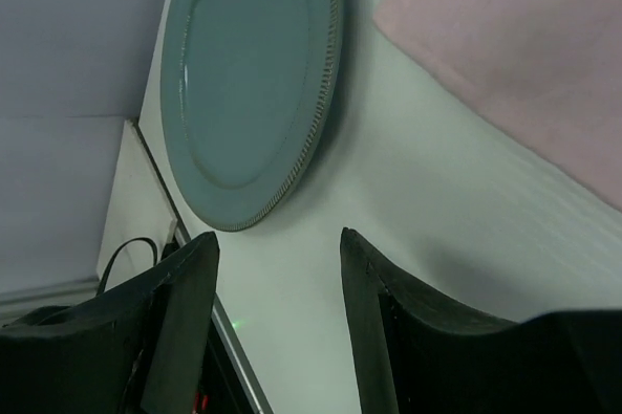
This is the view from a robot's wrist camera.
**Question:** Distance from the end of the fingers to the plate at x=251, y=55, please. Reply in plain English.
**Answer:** Straight-line range from the fingertips to the plate at x=251, y=55: 6.2 inches.

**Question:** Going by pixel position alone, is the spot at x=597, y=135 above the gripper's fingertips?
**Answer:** Yes.

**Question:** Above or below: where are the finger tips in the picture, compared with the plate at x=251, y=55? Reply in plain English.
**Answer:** The finger tips appear below the plate at x=251, y=55 in the picture.

